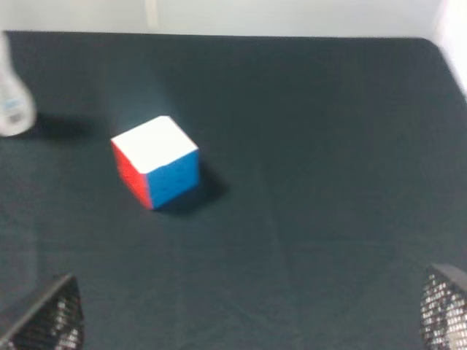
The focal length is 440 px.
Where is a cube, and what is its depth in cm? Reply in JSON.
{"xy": [156, 156], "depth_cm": 40.4}
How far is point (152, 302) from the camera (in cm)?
36.8
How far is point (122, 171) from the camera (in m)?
0.441
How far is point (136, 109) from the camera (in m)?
0.521
